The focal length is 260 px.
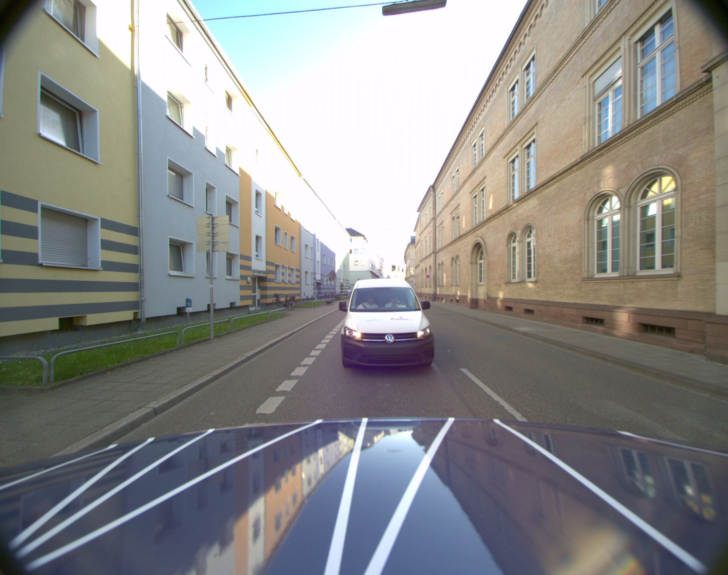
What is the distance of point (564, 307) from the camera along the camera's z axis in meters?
9.65

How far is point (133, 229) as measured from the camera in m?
7.66

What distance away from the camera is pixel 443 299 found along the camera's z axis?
90.2ft

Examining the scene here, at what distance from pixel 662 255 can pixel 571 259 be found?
110 inches

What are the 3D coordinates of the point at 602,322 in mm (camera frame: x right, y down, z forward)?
(7351, 1002, 7926)

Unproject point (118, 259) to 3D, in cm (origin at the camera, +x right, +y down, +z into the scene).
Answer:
(-695, -88, 719)

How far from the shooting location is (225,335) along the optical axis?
8.34m

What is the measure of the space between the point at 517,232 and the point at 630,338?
285 inches

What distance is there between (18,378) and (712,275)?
13.1m

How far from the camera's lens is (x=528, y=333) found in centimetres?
926

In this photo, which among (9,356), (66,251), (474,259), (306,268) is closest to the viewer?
(9,356)

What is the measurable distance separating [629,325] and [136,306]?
14307 millimetres

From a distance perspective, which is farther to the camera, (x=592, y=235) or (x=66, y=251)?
(x=592, y=235)

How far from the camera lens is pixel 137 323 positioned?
25.5 ft

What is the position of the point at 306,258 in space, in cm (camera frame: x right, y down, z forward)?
(-594, -320, 2567)

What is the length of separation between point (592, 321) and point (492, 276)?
7.72 metres

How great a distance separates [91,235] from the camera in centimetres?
658

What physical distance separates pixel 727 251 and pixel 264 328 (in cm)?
1223

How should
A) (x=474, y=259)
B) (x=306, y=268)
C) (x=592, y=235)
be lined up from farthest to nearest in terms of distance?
1. (x=306, y=268)
2. (x=474, y=259)
3. (x=592, y=235)

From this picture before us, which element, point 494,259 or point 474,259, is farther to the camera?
point 474,259

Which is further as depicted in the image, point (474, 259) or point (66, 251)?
point (474, 259)

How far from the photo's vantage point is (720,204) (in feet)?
16.3

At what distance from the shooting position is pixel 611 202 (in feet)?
26.1
